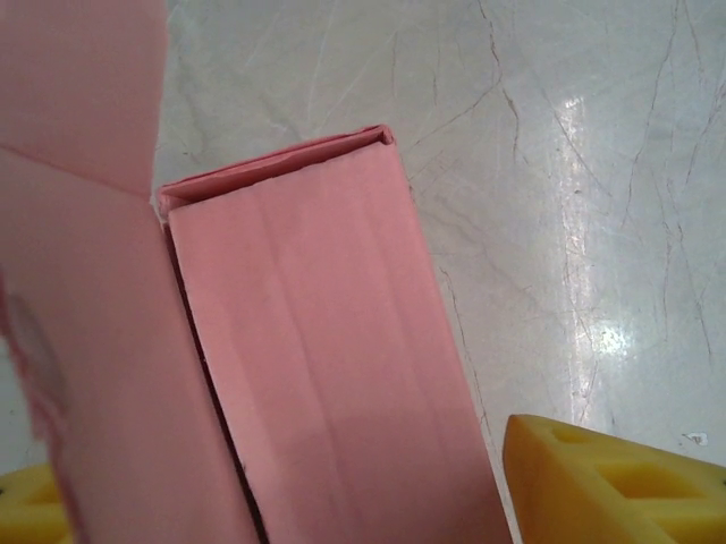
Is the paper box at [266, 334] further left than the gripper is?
yes
